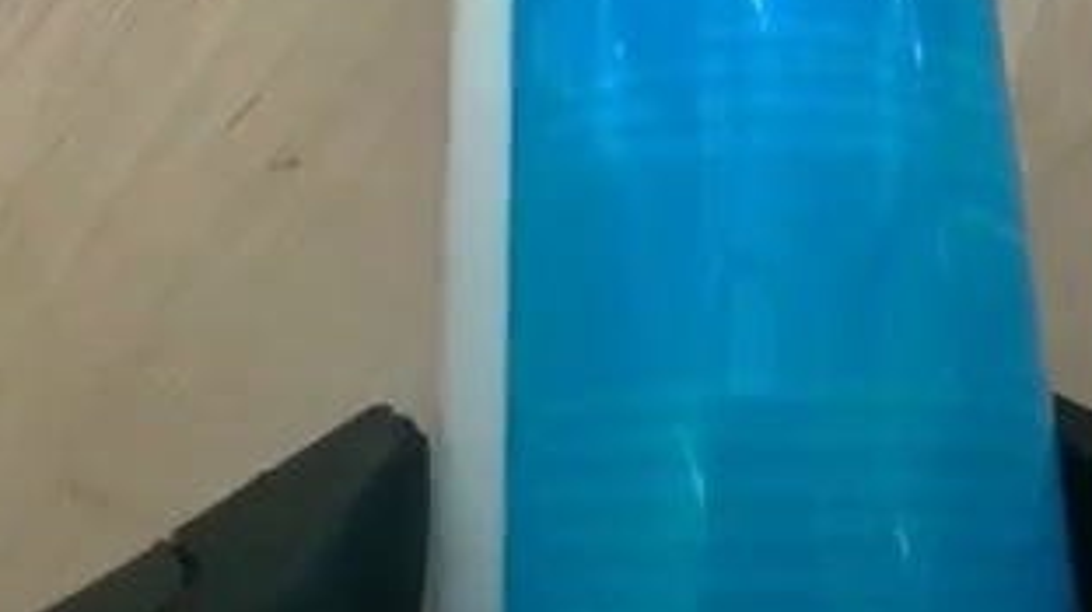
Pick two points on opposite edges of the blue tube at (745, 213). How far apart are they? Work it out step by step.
Actual span ≈ 4.6 cm
Edges: (449, 213), (1023, 213)
Apparent span = 1023 - 449 = 574 px
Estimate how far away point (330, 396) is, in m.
0.116
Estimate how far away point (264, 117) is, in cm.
12.6
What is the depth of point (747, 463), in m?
0.075
